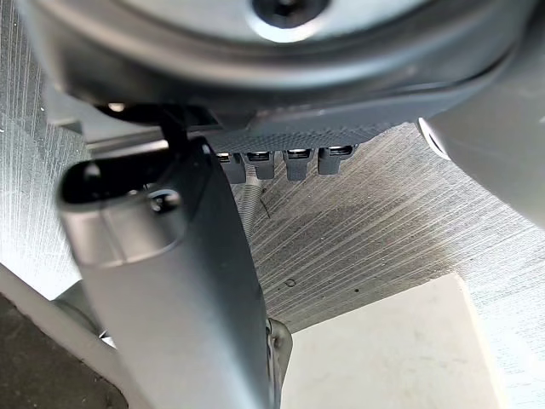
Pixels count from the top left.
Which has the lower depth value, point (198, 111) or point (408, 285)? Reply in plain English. Comparing point (198, 111) with point (408, 285), the nearer to the camera is point (198, 111).
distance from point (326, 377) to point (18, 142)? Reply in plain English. Point (326, 377) and point (18, 142) are 115.0 cm apart.
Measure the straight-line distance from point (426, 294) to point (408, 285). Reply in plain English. Measured point to point, point (426, 294) and point (408, 285) are 7.2 cm apart.
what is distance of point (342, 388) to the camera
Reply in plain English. Along the camera's viewing axis, point (342, 388) is 67.2 cm out.
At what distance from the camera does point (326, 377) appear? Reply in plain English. The range from the camera to point (326, 377) is 73.7 cm.
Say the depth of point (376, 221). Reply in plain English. Point (376, 221) lies at roughly 68.9 cm from the camera.
